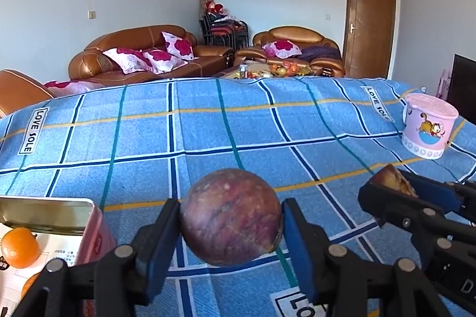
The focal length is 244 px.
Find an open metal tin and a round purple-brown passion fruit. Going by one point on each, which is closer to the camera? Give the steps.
Open metal tin: pixel (38, 210), depth ≈ 16.1 cm
Round purple-brown passion fruit: pixel (231, 215), depth ≈ 9.6 cm
Compare the depths: 9.6 < 16.1
Answer: round purple-brown passion fruit
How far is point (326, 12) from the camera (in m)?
3.388
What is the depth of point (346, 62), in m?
3.653
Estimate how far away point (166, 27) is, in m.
2.947
